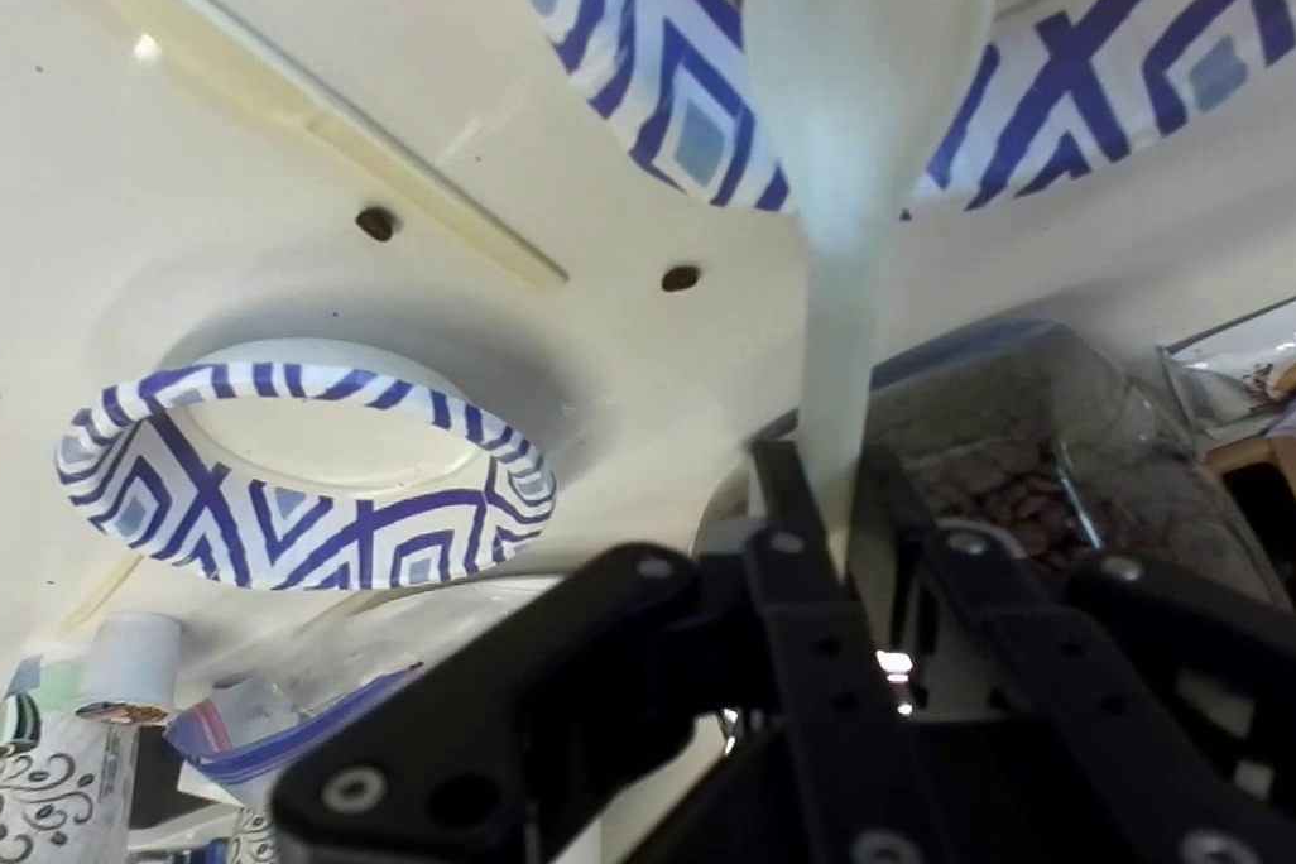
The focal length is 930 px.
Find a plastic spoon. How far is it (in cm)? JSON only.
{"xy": [863, 22], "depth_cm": 14.9}
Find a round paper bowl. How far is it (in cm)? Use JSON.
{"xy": [262, 533], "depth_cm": 34.9}
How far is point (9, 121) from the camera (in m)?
0.211
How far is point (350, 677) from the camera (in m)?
0.386
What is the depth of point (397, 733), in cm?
9.0
